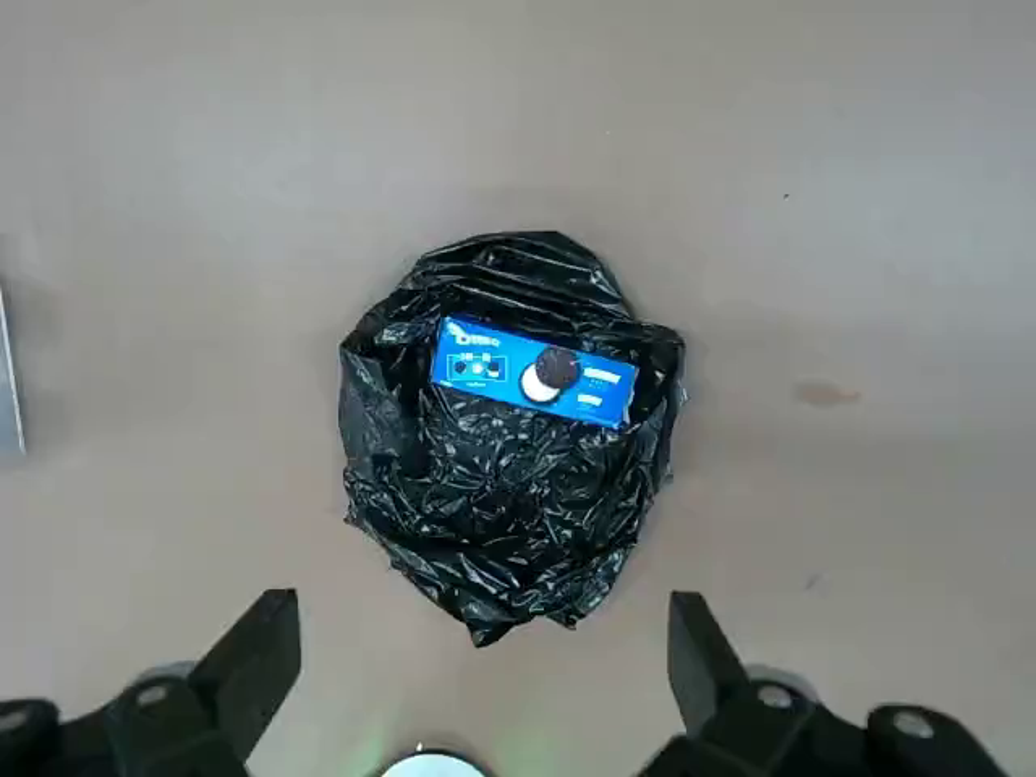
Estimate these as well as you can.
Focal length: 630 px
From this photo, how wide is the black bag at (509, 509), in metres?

Roughly 0.327 m.

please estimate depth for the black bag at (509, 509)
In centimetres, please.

Roughly 64.5 cm.

